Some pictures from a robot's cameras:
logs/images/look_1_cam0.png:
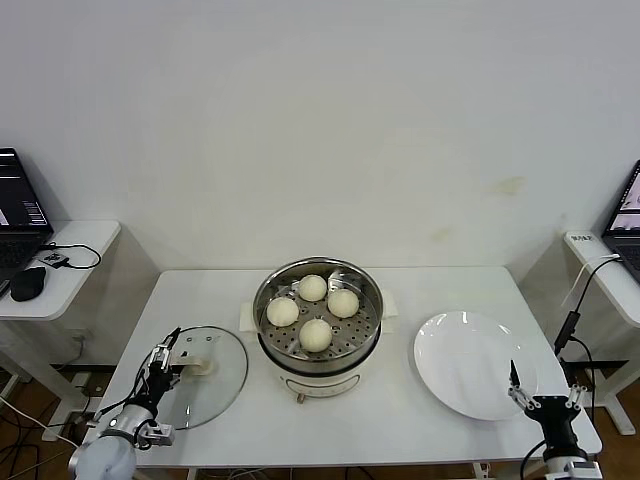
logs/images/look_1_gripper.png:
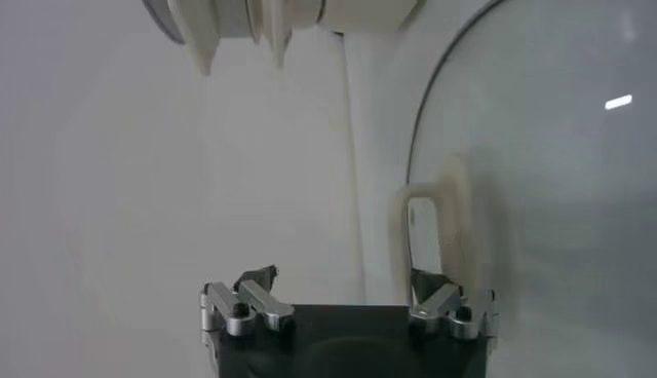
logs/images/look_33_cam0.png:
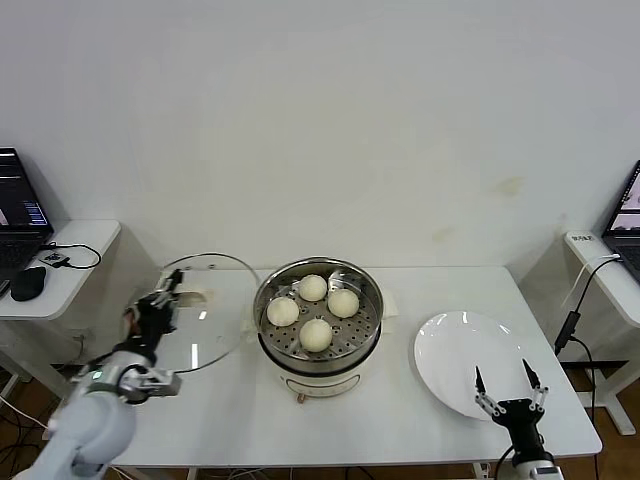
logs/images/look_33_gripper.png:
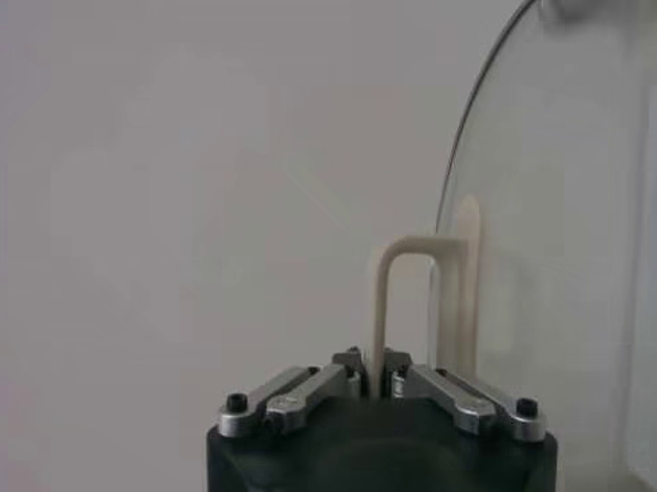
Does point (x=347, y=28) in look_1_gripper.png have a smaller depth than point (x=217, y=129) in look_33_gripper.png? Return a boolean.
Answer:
true
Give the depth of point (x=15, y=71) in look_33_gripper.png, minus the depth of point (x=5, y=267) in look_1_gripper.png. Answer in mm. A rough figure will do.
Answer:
100mm
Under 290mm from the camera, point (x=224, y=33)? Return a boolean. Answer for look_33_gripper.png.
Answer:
false
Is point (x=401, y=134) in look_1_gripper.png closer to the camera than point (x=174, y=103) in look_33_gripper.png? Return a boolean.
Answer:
true
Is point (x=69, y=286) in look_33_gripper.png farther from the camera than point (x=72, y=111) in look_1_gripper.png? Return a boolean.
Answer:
true
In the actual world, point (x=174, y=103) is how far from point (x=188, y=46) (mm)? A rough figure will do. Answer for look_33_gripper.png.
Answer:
77mm
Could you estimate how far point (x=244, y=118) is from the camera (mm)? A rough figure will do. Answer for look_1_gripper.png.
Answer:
574mm
